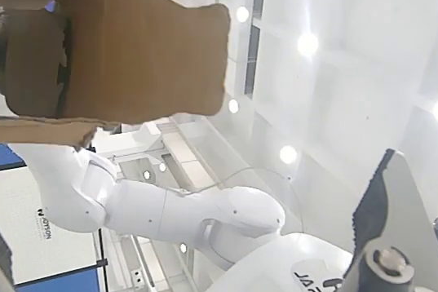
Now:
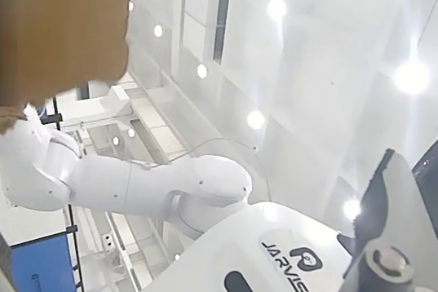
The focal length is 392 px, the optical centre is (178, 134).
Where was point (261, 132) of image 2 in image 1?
[294, 166]
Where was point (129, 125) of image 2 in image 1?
[160, 159]
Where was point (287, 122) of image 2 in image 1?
[320, 157]
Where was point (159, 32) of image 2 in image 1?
hidden
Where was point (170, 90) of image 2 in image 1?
[202, 125]
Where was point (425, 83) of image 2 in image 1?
out of view
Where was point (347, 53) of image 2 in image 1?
[382, 87]
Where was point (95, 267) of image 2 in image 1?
out of view
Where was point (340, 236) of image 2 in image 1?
hidden
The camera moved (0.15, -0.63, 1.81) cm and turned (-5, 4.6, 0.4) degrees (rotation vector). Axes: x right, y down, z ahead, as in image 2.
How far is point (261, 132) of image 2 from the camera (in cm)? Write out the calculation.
Match in image 1: (294, 166)
Lens distortion: small
Without the rotation = (294, 166) rotated by (5, -4.6, -0.4) degrees = (260, 131)
Shift in x = 260 - 261 = -1 px, too small to triangulate
Estimated depth ≈ 585.1 cm
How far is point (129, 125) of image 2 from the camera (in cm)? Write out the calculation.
Match in image 1: (160, 159)
Lens distortion: small
Without the rotation = (160, 159) rotated by (5, -4.6, -0.4) degrees = (128, 125)
Shift in x = 128 - 129 = -1 px, too small to triangulate
Estimated depth ≈ 727.8 cm
